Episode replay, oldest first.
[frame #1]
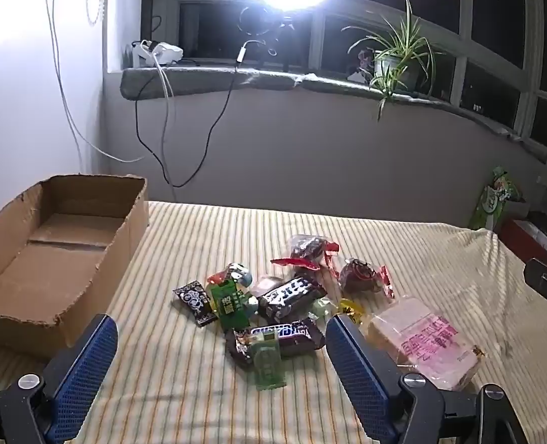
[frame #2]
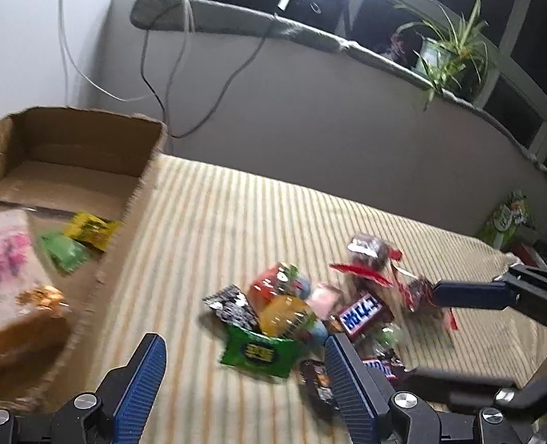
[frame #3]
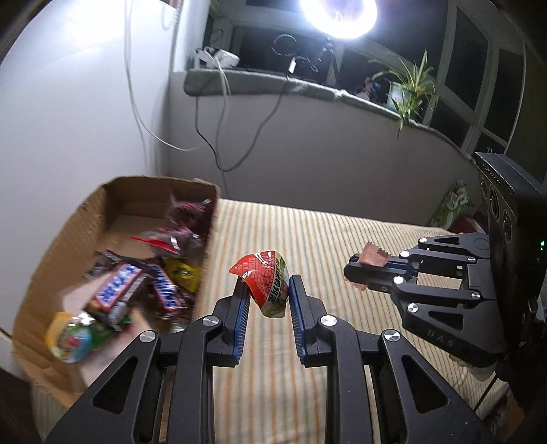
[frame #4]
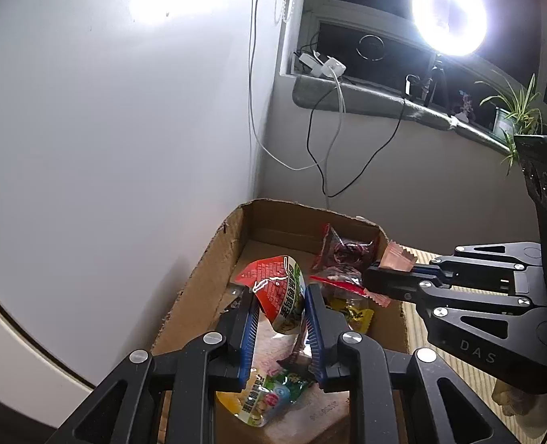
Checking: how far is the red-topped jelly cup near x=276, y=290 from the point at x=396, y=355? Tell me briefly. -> Straight line: 0.058m.
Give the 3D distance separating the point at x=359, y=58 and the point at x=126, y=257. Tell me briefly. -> About 1.435m.
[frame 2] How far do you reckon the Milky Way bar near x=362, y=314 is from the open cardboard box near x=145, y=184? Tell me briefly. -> 0.179m
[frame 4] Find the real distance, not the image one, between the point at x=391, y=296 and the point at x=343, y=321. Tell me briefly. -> Roughly 0.068m in a straight line.
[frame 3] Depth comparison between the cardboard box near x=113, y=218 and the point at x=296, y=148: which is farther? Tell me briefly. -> That's the point at x=296, y=148.
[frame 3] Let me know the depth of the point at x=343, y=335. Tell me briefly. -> I'd estimate 0.069m.
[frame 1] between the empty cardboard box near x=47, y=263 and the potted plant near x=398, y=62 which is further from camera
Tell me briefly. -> That's the potted plant.
